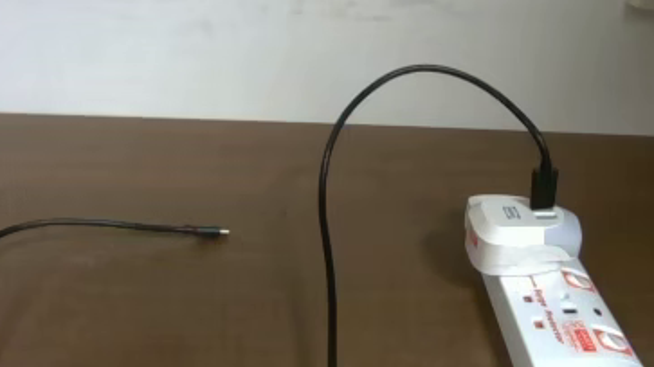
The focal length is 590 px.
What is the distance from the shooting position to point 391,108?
0.629 m

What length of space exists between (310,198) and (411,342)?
7.06 inches

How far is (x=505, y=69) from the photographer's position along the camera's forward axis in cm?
60.6

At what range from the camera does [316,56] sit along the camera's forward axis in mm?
599

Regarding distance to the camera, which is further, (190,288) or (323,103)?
(323,103)

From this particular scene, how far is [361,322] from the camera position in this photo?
0.365 meters

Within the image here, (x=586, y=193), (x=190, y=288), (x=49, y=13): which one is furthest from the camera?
(x=49, y=13)

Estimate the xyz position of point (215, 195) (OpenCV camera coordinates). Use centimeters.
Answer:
(-9.2, 1.0, 49.5)

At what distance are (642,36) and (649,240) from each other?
251mm

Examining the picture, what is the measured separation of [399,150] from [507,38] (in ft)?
0.528

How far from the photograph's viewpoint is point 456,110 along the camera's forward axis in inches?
24.83

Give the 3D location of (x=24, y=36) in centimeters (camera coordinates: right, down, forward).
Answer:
(-29.2, -14.2, 58.8)

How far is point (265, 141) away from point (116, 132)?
148mm

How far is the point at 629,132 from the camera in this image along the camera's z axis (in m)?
0.643

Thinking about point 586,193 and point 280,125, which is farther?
point 280,125

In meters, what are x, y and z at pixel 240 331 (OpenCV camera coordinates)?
(-0.051, 0.090, 0.355)

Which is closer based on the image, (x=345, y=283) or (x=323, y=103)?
(x=345, y=283)

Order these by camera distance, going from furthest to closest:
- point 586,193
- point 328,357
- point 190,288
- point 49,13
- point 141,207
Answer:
point 49,13 > point 586,193 > point 141,207 > point 190,288 > point 328,357

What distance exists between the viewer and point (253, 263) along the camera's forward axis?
414 mm

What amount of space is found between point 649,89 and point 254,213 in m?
0.454

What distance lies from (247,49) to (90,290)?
30.2 cm

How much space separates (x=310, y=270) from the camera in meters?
0.409

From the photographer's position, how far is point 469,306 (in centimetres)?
38.2
